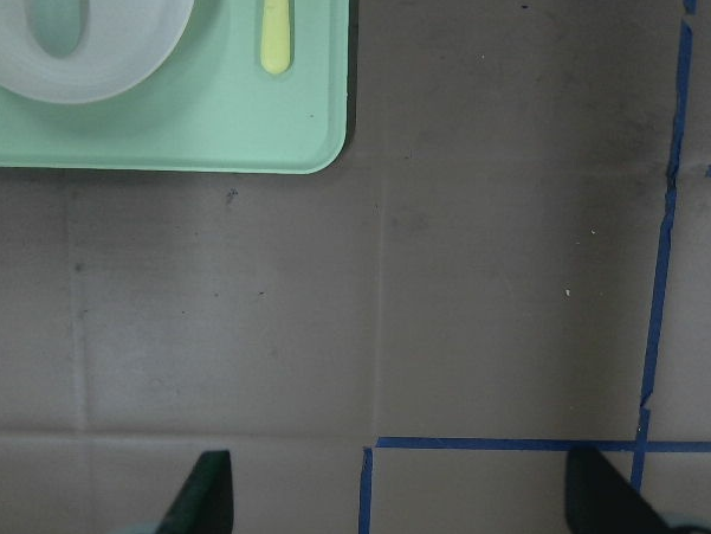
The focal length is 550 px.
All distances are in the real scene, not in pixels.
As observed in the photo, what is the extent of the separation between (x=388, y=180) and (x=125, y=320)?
9.72 inches

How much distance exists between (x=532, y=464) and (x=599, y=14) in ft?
1.236

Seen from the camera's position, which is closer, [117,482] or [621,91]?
[621,91]

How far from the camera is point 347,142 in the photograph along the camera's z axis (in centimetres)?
43.3

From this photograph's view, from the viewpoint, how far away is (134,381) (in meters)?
0.468

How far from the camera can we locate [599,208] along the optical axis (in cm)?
44.4

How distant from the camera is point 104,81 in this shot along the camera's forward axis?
0.420 meters

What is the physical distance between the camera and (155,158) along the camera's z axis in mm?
432

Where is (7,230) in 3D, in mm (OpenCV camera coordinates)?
(-283, -30, 445)

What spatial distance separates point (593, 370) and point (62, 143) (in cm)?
47.4

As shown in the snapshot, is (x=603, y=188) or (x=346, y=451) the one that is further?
(x=346, y=451)

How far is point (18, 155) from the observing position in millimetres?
431

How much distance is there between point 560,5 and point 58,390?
1.692ft

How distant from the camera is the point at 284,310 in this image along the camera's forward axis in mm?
457

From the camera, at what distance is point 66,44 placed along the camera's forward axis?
0.416 meters

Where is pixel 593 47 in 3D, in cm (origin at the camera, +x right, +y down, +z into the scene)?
(18.6, -17.1, 42.2)

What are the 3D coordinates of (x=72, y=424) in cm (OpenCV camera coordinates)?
(-24.4, 13.6, 47.4)

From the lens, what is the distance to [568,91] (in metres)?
0.428

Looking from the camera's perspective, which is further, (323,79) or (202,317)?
(202,317)

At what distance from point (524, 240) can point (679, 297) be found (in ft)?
0.467

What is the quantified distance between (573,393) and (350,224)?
0.792 feet
